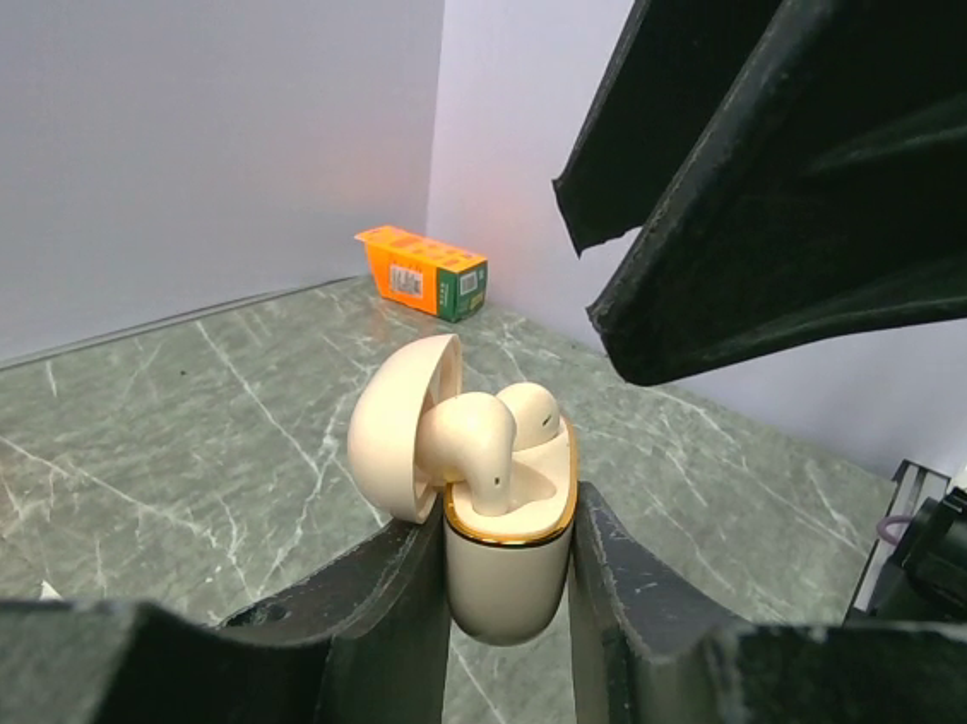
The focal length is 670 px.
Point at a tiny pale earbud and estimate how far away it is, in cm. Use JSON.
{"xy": [536, 411], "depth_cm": 13.2}
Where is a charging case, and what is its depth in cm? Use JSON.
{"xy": [505, 560], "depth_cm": 10.6}
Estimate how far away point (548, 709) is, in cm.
40.5
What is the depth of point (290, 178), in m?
0.79
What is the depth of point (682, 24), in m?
0.11
